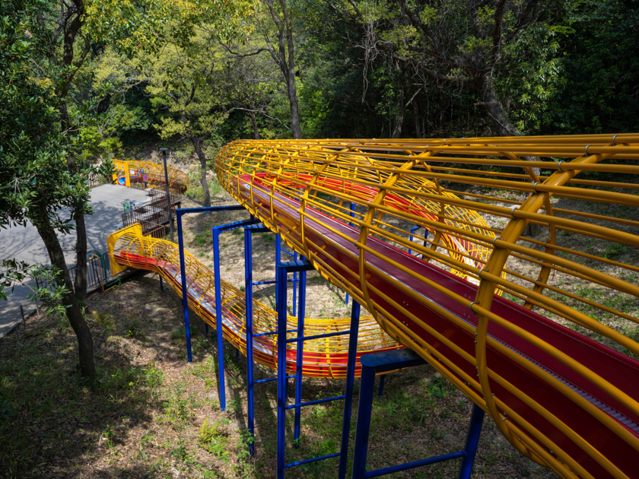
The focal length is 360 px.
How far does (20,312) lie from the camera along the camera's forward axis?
9.54 m

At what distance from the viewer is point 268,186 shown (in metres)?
7.57

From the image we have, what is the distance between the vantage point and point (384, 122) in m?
19.8

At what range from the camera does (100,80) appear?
859 inches

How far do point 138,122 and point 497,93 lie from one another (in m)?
27.0

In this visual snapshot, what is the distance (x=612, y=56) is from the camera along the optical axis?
498 inches

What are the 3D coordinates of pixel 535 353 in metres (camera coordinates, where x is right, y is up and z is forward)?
(1.41, -0.74, 2.38)

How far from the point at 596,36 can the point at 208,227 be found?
17.3 m

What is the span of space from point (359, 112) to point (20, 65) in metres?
18.4

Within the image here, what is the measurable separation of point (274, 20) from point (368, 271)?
1320 centimetres

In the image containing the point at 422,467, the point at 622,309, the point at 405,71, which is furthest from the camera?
the point at 405,71

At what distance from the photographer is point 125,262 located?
12144mm

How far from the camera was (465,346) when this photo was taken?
2.43 m

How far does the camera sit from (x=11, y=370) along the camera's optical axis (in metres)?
7.36

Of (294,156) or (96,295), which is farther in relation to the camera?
(96,295)

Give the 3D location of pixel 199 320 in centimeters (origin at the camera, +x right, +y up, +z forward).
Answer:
(-377, -255, 1120)

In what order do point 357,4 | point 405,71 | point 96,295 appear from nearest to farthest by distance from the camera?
point 96,295
point 357,4
point 405,71

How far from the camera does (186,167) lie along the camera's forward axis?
1084 inches

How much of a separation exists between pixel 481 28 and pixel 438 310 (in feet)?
43.2

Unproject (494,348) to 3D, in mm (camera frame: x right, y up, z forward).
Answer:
(1074, -673, 2242)

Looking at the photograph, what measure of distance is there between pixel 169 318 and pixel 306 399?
5213 millimetres

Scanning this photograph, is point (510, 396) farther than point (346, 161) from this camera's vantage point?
No
